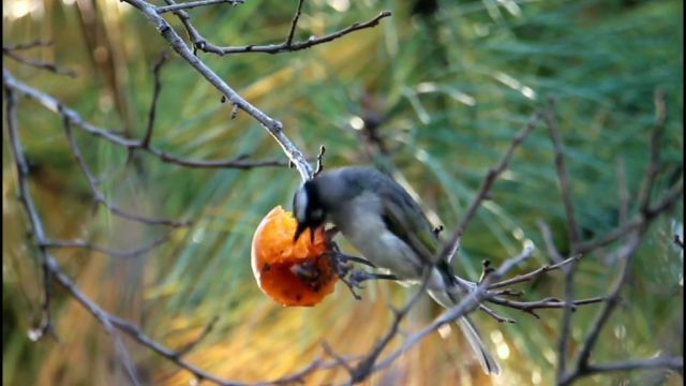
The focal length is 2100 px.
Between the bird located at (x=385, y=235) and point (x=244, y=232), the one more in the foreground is the bird located at (x=385, y=235).
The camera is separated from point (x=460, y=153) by 1.70 metres.
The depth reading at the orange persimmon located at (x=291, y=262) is 1.25 metres.
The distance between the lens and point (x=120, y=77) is 1.73 metres.
